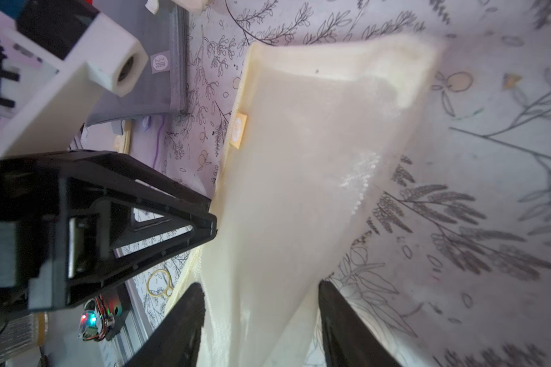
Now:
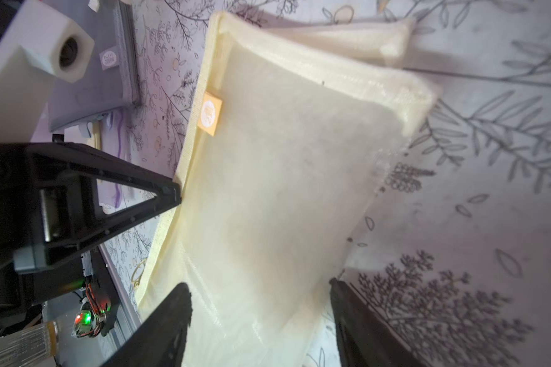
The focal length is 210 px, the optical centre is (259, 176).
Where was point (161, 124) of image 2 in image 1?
[210, 139]
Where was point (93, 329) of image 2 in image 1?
[99, 333]
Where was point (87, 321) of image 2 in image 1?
[92, 323]
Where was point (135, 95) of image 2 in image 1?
[183, 103]
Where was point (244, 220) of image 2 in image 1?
[306, 261]
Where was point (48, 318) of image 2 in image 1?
hidden
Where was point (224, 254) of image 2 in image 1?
[276, 290]
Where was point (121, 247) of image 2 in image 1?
hidden
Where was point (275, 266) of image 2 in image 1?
hidden
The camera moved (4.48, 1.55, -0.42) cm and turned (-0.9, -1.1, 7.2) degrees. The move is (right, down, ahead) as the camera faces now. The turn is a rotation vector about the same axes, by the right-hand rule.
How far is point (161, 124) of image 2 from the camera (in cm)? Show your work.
Same point in image 1: (210, 139)
Lens distortion: small
Corrected for the turn = (210, 139) rotated by (0.9, 1.1, -7.2) degrees = (210, 142)
Disparity in x = 210 − 161 = 49 px
Pixels from centre = 210 − 259 = -49 px
Depth = (focal length × move right − pixels from centre × move ahead) ÷ disparity = (210 × 4.48 − (-49) × (-0.42)) ÷ 49 = (940.8 − 20.58) ÷ 49 = 920.22 ÷ 49 = 18.8 cm
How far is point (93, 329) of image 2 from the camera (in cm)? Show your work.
Same point in image 1: (99, 333)
Lens distortion: small, but non-square pixels can throw off triangulation
Estimated depth ≈ 26.8 cm
